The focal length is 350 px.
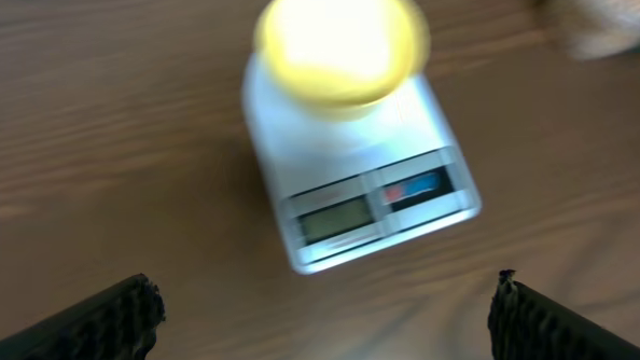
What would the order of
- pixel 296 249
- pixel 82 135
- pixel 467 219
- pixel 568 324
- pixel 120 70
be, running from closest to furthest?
1. pixel 568 324
2. pixel 296 249
3. pixel 467 219
4. pixel 82 135
5. pixel 120 70

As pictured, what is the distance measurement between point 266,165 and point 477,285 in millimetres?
197

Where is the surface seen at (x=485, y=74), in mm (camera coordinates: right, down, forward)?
(164, -104, 342)

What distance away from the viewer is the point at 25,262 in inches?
11.27

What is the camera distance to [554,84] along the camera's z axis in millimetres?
338

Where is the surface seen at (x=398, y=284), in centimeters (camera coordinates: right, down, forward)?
(6.3, 8.3, 28.0)

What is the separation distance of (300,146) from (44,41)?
0.294m

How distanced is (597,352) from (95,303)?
0.100m

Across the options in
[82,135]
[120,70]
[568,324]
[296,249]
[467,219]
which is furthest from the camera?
[120,70]

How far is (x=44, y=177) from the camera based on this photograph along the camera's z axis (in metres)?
0.309

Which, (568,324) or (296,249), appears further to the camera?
(296,249)

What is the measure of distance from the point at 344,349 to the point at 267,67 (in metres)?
0.216

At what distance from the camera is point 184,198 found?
30.3 centimetres

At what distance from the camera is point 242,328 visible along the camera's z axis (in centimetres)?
27.0

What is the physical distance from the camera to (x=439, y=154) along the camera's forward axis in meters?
0.292

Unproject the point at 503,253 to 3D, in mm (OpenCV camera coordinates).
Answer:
(153, 61, 287)

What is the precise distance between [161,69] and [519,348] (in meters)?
0.364

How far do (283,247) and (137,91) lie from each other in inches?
8.19

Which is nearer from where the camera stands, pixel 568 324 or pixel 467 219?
pixel 568 324

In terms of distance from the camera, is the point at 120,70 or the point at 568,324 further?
the point at 120,70

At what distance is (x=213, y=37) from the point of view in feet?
1.171

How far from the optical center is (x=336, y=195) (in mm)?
282

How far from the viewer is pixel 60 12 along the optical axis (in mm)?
368
